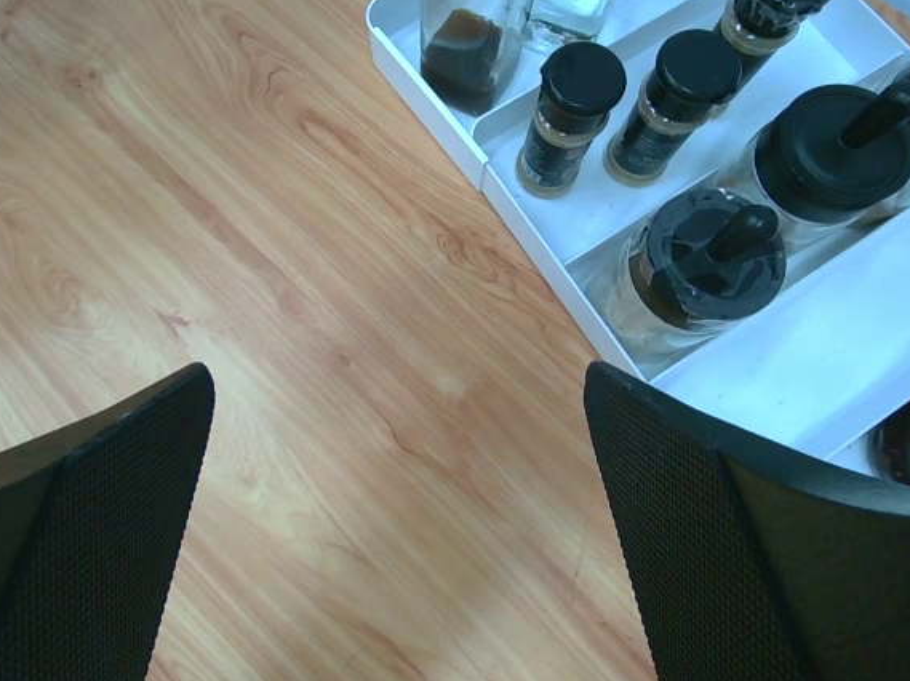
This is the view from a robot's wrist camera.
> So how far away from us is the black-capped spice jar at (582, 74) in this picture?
about 301 mm
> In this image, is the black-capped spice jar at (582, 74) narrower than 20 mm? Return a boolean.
false
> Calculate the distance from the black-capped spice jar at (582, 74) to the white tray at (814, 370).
about 226 mm
